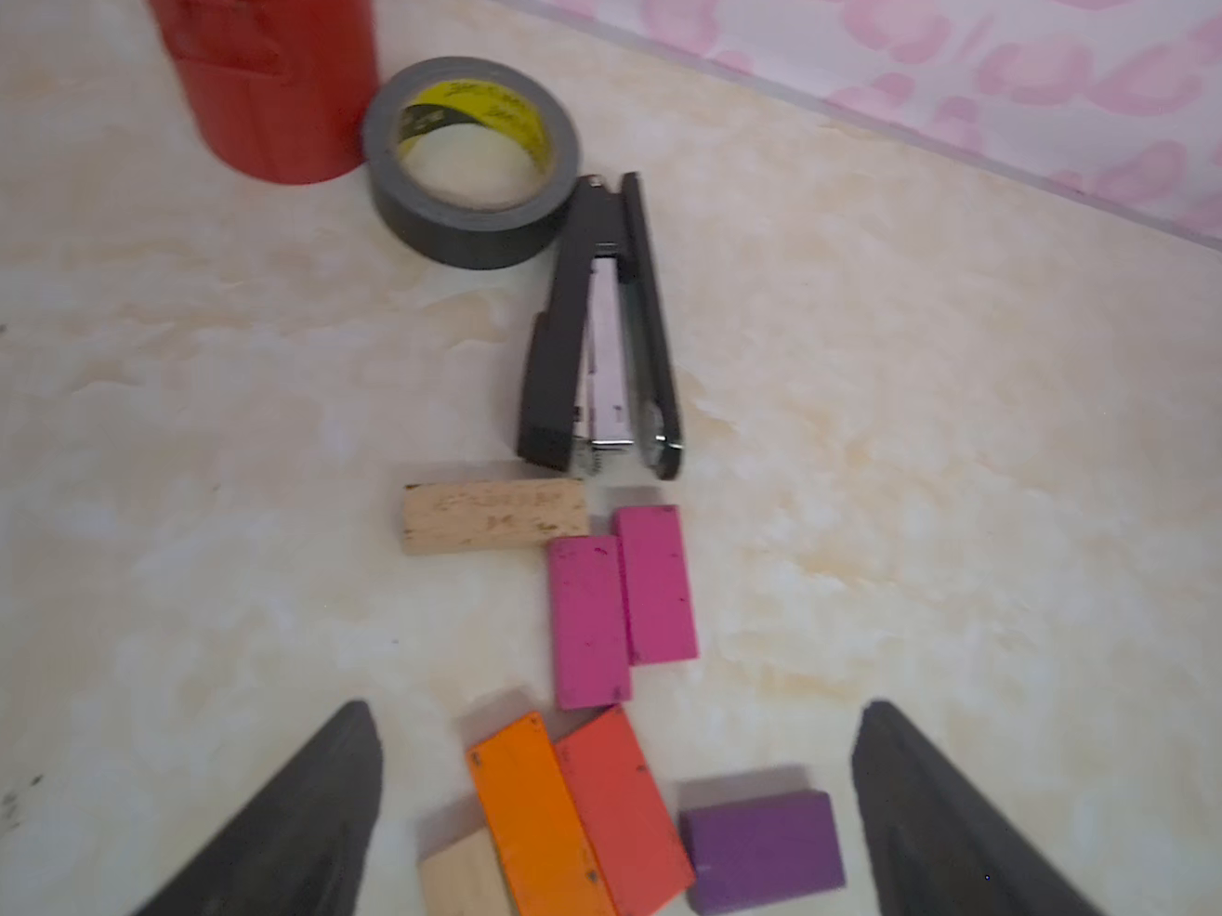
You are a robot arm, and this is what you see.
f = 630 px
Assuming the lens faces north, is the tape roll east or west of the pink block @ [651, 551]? west
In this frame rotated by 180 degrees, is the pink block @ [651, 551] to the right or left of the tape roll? left
